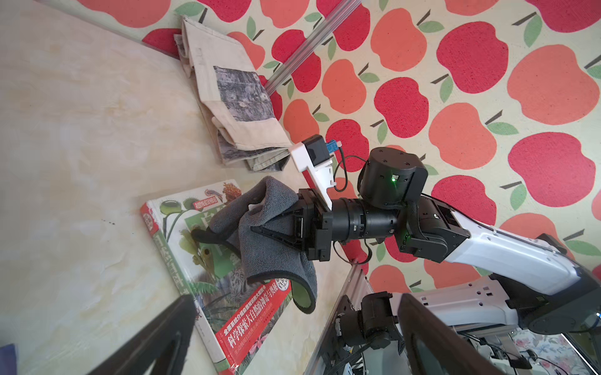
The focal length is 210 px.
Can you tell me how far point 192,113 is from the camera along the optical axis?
47.7 cm

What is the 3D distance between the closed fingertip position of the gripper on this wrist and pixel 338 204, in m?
0.199

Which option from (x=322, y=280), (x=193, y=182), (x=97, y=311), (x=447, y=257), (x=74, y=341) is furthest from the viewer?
(x=322, y=280)

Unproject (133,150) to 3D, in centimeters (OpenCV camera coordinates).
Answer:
(-25.9, -5.0, 33.3)

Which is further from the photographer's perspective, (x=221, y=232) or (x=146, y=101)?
(x=146, y=101)

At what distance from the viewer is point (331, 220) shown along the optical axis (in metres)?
0.247

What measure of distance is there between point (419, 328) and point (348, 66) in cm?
80.3

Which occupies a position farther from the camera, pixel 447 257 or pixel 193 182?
pixel 193 182

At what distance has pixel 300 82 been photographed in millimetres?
830

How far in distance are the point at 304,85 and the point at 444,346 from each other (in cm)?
86.0

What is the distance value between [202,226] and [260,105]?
0.364 m

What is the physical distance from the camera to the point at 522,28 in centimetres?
53.1

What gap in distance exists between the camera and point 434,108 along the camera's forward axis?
634 millimetres

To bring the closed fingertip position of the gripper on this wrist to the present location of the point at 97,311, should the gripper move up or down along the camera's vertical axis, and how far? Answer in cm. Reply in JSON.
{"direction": "down", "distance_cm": 7.5}

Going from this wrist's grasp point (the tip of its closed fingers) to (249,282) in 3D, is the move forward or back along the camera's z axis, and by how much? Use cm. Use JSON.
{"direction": "forward", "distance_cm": 14.4}

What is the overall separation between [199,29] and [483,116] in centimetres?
78.0

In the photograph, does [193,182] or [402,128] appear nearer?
[193,182]

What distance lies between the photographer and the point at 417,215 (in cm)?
27.3

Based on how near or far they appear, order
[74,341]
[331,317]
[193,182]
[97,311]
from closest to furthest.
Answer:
[74,341], [97,311], [193,182], [331,317]

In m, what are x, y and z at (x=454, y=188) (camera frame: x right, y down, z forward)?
(0.476, 0.014, 0.632)

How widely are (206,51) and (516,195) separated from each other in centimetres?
88.6

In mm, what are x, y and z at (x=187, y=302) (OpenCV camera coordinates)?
(-46, 47, 88)

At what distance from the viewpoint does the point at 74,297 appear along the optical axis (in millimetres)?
213

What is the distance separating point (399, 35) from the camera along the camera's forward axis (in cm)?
65.8

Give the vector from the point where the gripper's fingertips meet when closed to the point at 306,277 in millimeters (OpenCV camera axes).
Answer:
(13, 63, 175)

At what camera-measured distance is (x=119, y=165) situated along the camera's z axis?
306 mm

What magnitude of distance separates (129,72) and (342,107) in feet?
1.997
